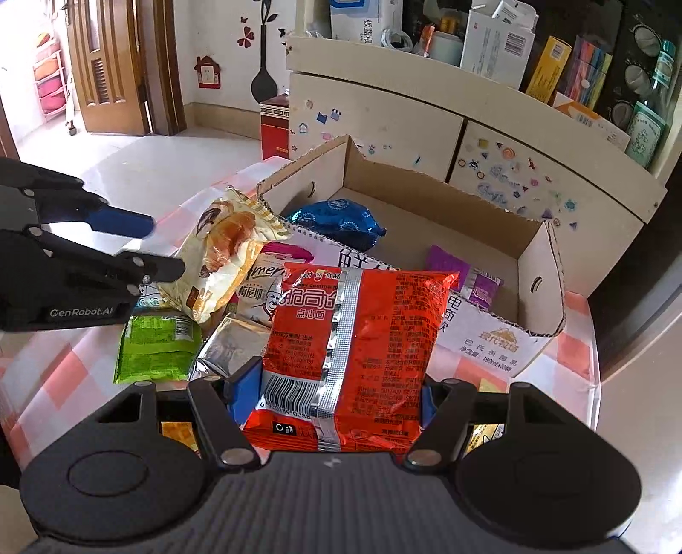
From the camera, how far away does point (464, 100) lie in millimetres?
294

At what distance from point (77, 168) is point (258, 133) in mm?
888

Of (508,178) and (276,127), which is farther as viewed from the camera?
(276,127)

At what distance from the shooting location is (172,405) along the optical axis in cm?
8.0

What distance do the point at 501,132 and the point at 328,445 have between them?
36.6cm

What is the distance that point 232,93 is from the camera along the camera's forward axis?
1035 millimetres

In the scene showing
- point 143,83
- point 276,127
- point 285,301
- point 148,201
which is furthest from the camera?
point 143,83

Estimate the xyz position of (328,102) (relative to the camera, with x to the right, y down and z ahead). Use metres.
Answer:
(-0.005, -0.265, 0.391)

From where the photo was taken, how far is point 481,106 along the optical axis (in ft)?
0.946

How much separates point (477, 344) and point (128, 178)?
3.958 feet

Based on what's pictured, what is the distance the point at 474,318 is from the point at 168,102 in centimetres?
142.9

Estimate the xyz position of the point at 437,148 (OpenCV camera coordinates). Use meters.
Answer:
(0.132, -0.179, 0.356)

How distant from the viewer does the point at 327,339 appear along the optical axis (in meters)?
0.126

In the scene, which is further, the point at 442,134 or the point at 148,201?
the point at 148,201

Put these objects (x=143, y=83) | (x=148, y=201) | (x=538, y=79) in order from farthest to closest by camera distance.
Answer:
1. (x=143, y=83)
2. (x=148, y=201)
3. (x=538, y=79)

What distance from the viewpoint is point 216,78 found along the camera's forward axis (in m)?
1.009

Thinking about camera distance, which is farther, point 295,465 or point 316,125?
point 316,125

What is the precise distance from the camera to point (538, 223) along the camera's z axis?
0.324 m

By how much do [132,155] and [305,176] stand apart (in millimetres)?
1189

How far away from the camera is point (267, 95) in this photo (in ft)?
3.187

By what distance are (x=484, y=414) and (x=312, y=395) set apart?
64mm

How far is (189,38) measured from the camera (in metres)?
0.898

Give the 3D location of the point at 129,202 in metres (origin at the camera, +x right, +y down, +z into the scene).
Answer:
(-0.655, -0.287, 0.845)
